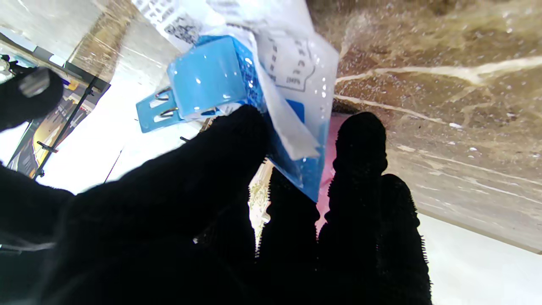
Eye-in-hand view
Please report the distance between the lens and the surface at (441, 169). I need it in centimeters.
21.1 cm
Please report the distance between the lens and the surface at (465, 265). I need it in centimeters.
45.7 cm
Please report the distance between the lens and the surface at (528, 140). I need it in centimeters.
11.9 cm
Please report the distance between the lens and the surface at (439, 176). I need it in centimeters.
23.4 cm
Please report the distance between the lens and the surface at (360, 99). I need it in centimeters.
15.2 cm
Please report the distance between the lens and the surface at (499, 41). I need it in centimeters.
7.7 cm
